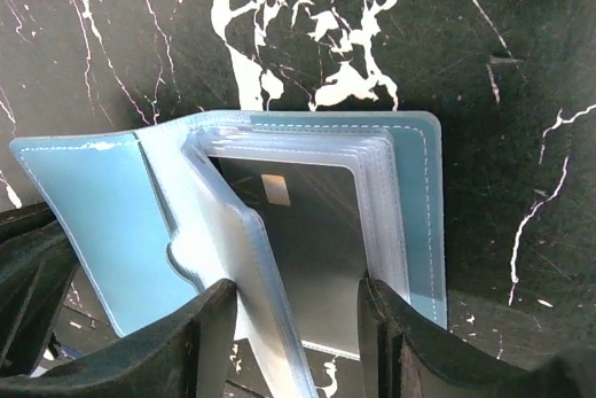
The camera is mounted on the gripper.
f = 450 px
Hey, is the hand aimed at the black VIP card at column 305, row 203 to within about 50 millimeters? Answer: Yes
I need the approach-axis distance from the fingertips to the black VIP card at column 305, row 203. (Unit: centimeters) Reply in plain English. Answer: Along where the gripper points, the separation between its tips and the black VIP card at column 305, row 203 is 1.4 centimeters.
